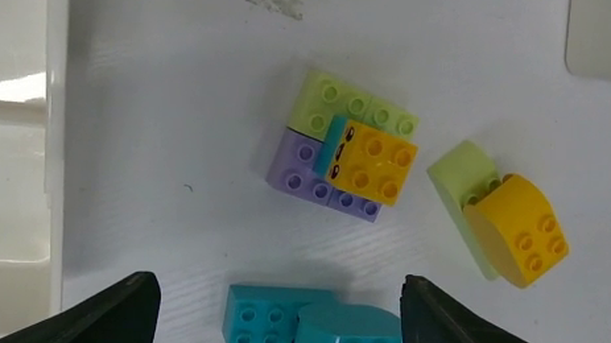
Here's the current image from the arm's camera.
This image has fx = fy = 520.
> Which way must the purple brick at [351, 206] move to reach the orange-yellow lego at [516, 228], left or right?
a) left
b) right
b
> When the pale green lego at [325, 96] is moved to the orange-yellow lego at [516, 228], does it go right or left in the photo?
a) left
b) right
b
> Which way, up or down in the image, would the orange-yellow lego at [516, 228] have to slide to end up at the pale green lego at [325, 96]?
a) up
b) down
a
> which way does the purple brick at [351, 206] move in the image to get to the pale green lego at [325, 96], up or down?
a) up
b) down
a
